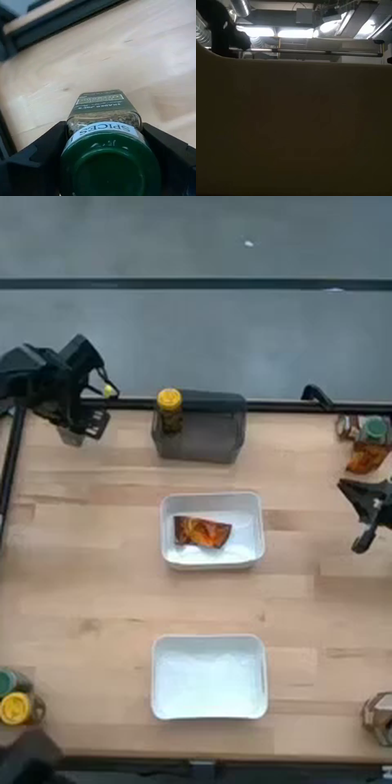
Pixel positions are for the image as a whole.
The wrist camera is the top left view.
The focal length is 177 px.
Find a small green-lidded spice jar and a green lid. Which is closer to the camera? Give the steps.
Small green-lidded spice jar: at (103, 117), depth ≈ 8.9 cm
Green lid: at (110, 166), depth ≈ 6.9 cm
Comparison: 6.9 < 8.9
Closer to the camera: green lid
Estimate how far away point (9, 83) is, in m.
0.24
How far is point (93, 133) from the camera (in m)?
0.07
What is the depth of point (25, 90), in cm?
23.4
